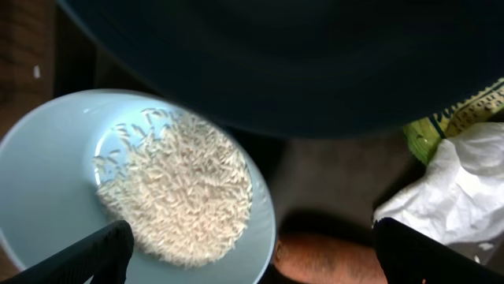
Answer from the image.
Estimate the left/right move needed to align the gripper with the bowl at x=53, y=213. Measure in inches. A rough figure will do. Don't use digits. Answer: left by four inches
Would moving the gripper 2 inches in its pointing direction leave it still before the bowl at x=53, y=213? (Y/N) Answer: N
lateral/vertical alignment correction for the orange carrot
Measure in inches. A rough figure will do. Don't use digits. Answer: right by one inch and down by two inches
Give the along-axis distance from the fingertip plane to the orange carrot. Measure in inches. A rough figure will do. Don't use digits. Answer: one inch
